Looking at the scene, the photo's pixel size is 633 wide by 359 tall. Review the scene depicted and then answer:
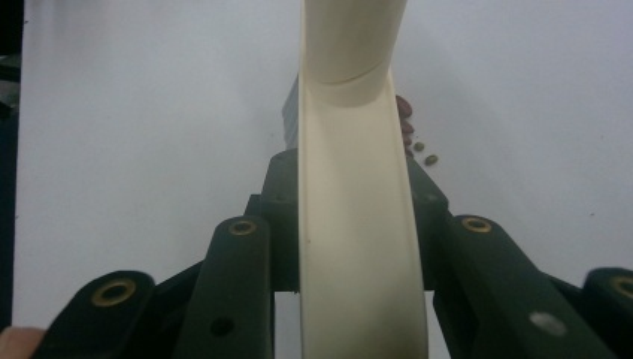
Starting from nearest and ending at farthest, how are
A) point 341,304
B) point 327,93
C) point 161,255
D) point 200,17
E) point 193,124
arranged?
point 341,304
point 327,93
point 161,255
point 193,124
point 200,17

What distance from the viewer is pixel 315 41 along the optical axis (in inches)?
3.14

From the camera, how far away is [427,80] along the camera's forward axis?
0.186 metres

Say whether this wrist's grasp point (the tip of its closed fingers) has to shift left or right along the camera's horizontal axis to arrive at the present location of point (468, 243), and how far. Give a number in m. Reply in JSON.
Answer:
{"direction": "right", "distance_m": 0.023}

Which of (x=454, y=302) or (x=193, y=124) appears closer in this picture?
(x=454, y=302)

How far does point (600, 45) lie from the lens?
0.176m

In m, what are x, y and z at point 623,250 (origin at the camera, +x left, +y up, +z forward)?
(-0.129, -0.030, 0.135)

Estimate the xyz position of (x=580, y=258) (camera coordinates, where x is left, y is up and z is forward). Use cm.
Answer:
(-11.2, -3.3, 13.7)

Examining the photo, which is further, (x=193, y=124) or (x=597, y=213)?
(x=193, y=124)

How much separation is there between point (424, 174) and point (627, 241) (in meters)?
0.114

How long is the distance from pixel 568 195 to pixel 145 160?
8.96 inches

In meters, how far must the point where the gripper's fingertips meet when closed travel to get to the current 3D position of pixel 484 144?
0.096

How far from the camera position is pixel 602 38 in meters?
0.177

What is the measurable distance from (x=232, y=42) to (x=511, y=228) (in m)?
0.206

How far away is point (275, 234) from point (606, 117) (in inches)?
7.03

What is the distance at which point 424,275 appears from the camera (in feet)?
0.263

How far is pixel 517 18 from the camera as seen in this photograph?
19.3 cm

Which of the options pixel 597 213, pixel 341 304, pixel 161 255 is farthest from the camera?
pixel 161 255

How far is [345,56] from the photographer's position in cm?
7.9

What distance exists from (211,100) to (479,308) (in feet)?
0.639

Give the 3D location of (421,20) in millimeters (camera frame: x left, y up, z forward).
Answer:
(-67, 101, 205)

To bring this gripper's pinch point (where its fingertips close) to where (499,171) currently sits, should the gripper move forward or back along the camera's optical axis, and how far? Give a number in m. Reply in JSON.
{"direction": "forward", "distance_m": 0.045}

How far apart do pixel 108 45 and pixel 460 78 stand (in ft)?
0.846

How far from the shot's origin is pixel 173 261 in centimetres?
16.9

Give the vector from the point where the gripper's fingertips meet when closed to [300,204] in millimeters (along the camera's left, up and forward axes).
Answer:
(12, 1, -36)

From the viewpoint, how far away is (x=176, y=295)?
6.6 cm
